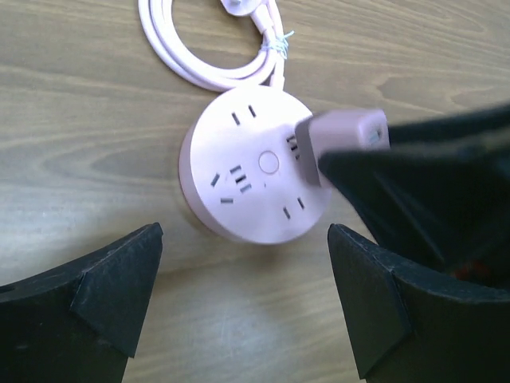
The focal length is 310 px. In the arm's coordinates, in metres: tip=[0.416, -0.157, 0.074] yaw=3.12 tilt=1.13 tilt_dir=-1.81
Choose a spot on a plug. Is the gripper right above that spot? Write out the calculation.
Plug: pixel (360, 129)
Going straight down, the gripper lands at: (218, 235)
Error right in the picture ≈ 0.049 m
Error up in the picture ≈ 0.048 m
Picture right, in the arm's axes = (cos(yaw), sin(yaw)) = (cos(3.12), sin(3.12)) = (-1.000, 0.022)
Picture up, in the arm's axes = (-sin(yaw), cos(yaw)) = (-0.022, -1.000)
Move = error right × picture right + error up × picture up = 0.049 × (-1.000, 0.022) + 0.048 × (-0.022, -1.000) = (-0.050, -0.047) m
New position = tip + move = (0.416, -0.157) + (-0.050, -0.047) = (0.366, -0.204) m
Distance to move = √((-0.050)² + (-0.047)²) = 0.069 m
Lined up (within 0.02 m)? 0.069 ≥ 0.02, so no
